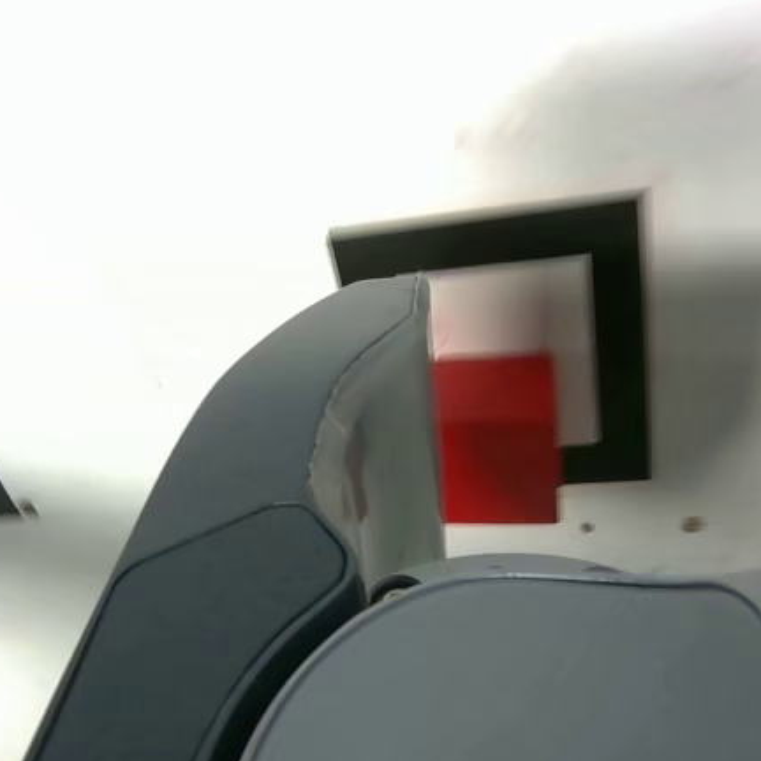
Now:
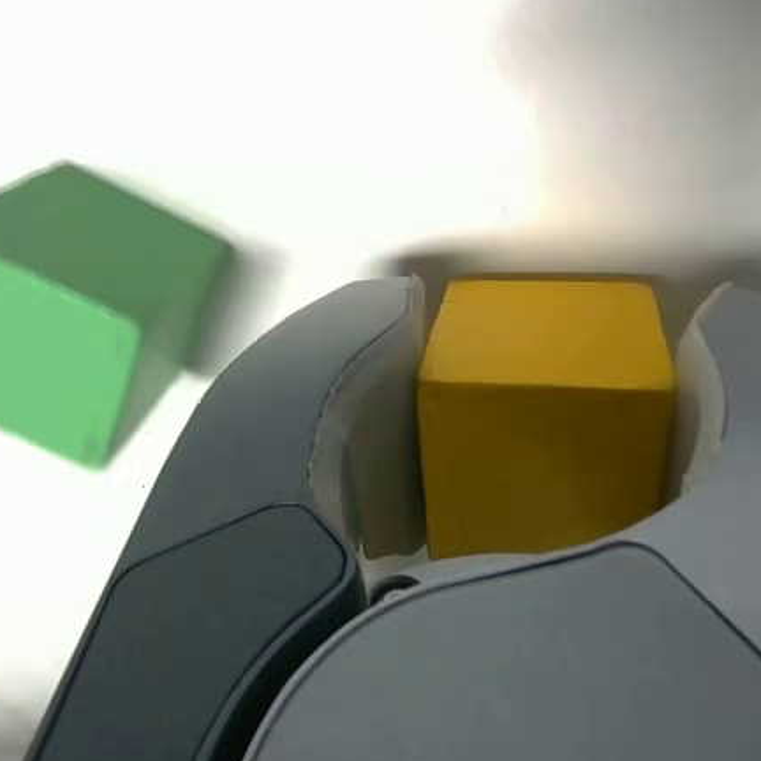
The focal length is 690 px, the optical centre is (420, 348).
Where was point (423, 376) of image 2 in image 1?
moved
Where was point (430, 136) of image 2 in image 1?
out of view
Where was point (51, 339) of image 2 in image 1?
out of view
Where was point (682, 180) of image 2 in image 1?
out of view
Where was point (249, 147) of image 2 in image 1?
out of view
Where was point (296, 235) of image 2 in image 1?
out of view
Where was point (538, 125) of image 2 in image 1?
out of view
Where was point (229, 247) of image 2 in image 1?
out of view
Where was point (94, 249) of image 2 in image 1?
out of view
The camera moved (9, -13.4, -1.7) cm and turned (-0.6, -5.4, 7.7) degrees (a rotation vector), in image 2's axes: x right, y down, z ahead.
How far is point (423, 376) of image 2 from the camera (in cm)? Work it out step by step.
Match in image 1: it moved, so can't triangulate
Depth ≈ 11.0 cm
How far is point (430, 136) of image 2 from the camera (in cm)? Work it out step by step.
Match in image 1: out of view, so can't triangulate
Depth ≈ 13.5 cm
